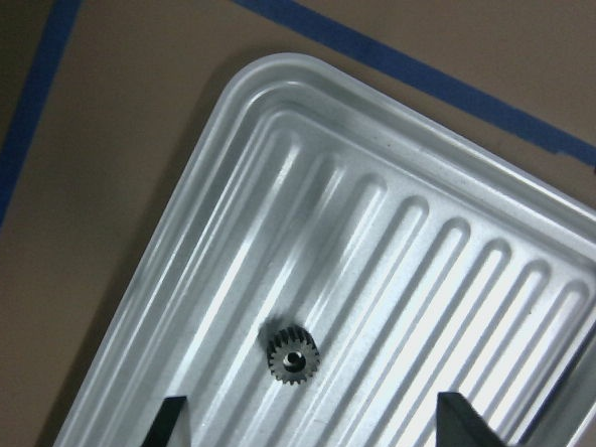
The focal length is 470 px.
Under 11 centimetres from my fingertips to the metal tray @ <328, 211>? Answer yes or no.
Yes
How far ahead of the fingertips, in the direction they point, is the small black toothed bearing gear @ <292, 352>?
3 centimetres or so.
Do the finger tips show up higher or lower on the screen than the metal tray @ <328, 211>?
In the frame, the finger tips appear lower than the metal tray @ <328, 211>.
